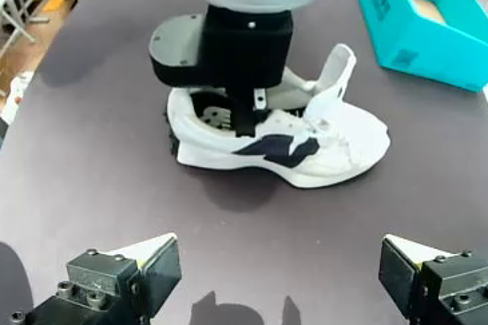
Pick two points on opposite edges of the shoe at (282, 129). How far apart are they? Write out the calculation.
True span: about 24.1 cm
Edge pixels: (176, 157), (359, 109)
Apparent span = sqrt((359 - 176)^2 + (157 - 109)^2) = 189 px
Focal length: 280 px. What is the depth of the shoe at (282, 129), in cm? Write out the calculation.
Distance = focal length * true span / apparent span = 280 * 24.1 / 189 = 35.7 cm
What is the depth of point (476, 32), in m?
0.55
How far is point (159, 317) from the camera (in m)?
0.25
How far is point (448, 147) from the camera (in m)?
0.46
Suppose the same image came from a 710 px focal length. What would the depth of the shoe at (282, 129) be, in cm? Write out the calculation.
Distance = focal length * true span / apparent span = 710 * 24.1 / 189 = 90.5 cm
